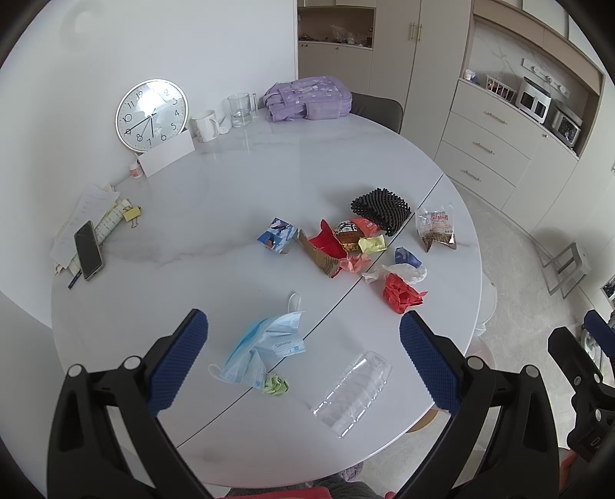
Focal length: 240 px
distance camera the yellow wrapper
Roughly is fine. roughly 440 millimeters
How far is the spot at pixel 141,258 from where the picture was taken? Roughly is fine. roughly 439 millimeters
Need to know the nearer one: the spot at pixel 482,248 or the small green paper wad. the small green paper wad
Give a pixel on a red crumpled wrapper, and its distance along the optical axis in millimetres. 401,293, 365 millimeters
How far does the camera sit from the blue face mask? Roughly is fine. roughly 340 millimeters
